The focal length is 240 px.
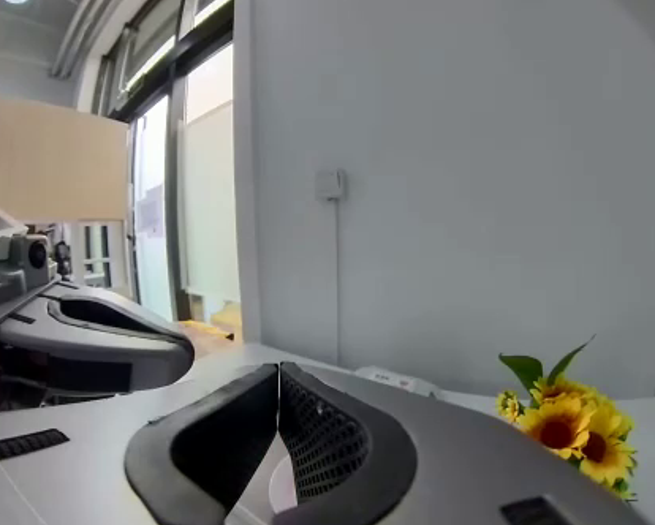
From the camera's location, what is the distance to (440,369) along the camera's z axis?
0.598 meters

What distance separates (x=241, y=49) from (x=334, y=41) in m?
0.426

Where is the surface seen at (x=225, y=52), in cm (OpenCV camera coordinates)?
(-62.6, -144.1, 119.1)

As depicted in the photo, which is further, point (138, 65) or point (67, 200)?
point (138, 65)

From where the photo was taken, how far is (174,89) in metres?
1.311

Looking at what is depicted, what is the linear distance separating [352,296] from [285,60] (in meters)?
0.827

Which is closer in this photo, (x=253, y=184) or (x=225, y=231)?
(x=253, y=184)

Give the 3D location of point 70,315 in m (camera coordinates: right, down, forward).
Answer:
(-0.157, 0.037, 0.095)

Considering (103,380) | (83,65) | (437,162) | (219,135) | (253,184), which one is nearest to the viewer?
(103,380)

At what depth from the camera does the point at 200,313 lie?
1551 millimetres

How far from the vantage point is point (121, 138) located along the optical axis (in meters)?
1.054

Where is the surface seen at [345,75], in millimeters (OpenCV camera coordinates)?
(77, -555, 609)

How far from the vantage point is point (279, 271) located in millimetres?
767

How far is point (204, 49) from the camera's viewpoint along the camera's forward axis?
119.3cm

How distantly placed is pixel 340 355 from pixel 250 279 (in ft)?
1.274

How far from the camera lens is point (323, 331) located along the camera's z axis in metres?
0.725

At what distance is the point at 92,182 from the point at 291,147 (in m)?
1.281

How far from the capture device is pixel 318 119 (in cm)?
66.2

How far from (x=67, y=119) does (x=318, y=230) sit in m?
1.555

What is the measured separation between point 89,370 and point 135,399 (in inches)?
20.03

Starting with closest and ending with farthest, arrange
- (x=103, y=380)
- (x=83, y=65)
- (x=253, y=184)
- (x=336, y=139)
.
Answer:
(x=103, y=380), (x=336, y=139), (x=253, y=184), (x=83, y=65)

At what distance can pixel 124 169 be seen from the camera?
111.9 centimetres

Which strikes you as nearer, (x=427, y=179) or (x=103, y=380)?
(x=103, y=380)
